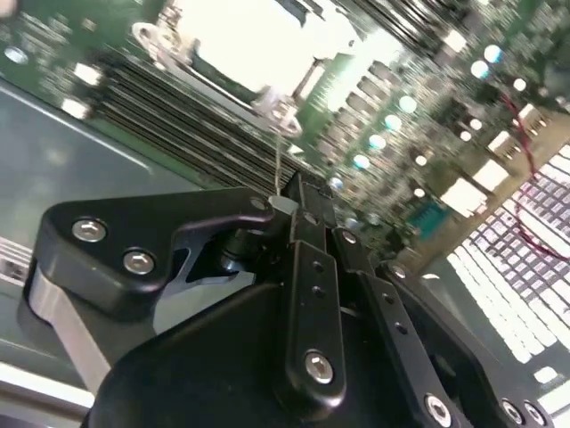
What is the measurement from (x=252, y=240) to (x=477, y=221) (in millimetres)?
160

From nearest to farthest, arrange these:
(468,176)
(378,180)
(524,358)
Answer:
(524,358)
(468,176)
(378,180)

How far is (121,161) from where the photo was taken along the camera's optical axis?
210 millimetres

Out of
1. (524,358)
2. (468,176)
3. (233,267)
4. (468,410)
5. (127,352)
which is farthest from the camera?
(468,176)

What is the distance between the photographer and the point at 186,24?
17.8 centimetres

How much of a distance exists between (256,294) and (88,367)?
0.04 metres

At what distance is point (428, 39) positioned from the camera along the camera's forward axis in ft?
0.61

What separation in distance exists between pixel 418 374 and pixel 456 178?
0.523 ft

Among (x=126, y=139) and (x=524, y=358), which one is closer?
(x=524, y=358)

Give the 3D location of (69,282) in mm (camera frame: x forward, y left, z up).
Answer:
(68, 42, -14)

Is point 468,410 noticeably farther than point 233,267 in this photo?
No

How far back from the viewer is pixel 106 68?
0.18m

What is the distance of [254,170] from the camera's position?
224 millimetres

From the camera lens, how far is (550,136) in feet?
0.63

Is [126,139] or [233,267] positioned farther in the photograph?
[126,139]

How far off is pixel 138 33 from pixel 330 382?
19.4 centimetres

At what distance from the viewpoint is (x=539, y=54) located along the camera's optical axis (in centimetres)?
19.6

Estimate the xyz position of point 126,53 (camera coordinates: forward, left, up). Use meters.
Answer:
(0.190, 0.085, 0.086)

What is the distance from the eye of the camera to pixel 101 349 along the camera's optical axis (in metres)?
0.06

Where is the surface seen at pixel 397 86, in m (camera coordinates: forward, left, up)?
(0.203, -0.066, 0.072)

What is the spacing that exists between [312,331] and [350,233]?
6.7 cm

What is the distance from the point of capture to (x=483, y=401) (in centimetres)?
8.3

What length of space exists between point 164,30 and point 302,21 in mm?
71
